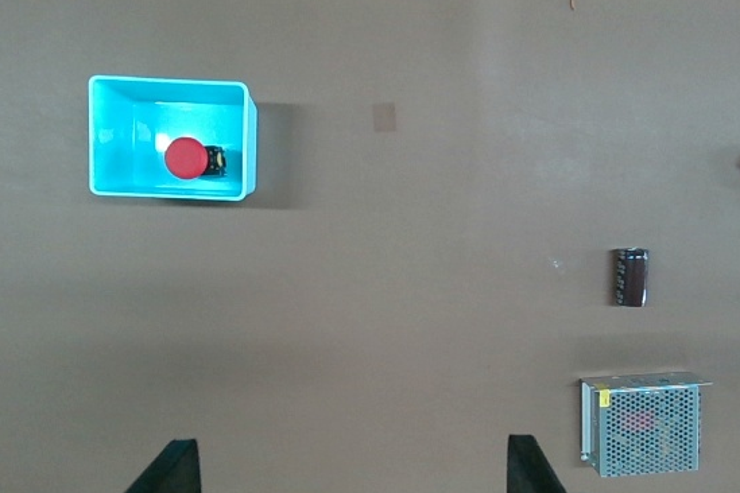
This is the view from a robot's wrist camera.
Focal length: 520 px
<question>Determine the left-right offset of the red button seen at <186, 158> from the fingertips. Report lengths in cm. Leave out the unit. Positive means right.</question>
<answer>-17.4</answer>
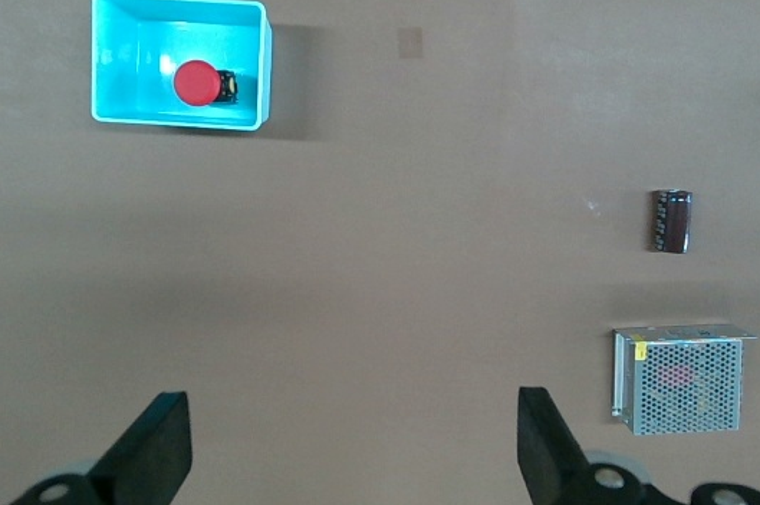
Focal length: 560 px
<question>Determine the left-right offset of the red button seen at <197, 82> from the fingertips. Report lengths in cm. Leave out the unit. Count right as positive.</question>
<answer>-15.3</answer>
